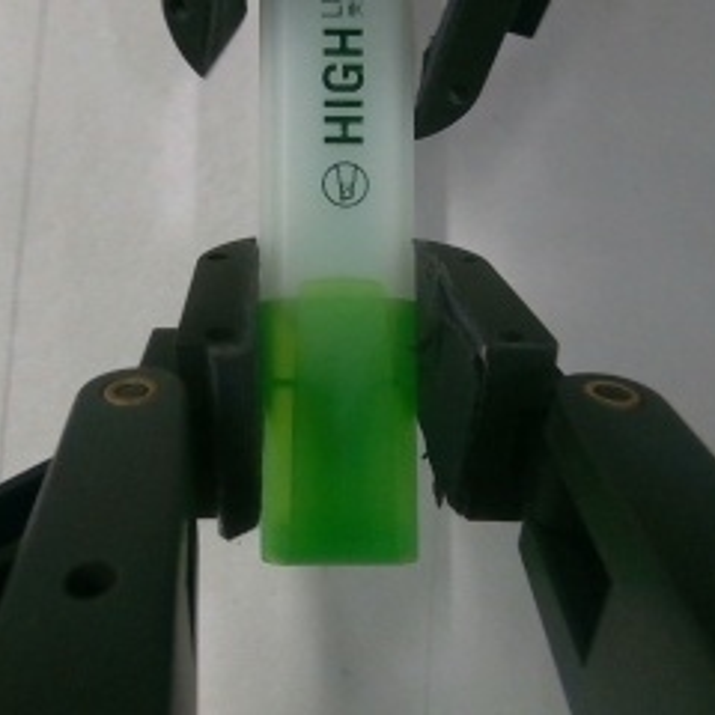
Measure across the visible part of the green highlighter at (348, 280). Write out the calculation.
Real span ≈ 2.1 cm
Edge pixels: (263, 282), (412, 280)
Apparent span = sqrt((412 - 263)^2 + (282 - 280)^2) = 149 px
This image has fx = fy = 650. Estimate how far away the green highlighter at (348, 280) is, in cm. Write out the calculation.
Distance from the camera = focal length * real span / apparent span = 650 * 2.1 / 149 = 9.2 cm
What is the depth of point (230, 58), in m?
0.140
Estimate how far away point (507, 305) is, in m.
0.086
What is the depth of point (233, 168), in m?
0.138
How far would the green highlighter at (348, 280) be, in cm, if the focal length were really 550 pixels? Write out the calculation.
Distance from the camera = focal length * real span / apparent span = 550 * 2.1 / 149 = 7.8 cm
